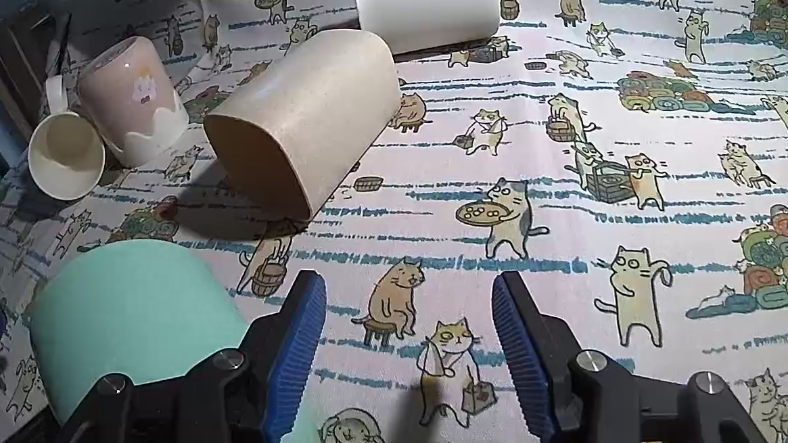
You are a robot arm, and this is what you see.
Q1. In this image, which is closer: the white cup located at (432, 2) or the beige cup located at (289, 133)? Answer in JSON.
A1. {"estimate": "beige cup"}

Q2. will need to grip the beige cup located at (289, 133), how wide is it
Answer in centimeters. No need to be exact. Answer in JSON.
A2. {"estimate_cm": 7}

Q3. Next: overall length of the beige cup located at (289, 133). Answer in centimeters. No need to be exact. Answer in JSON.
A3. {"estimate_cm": 12}

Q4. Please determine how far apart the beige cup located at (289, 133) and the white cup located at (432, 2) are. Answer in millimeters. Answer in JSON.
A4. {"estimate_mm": 172}

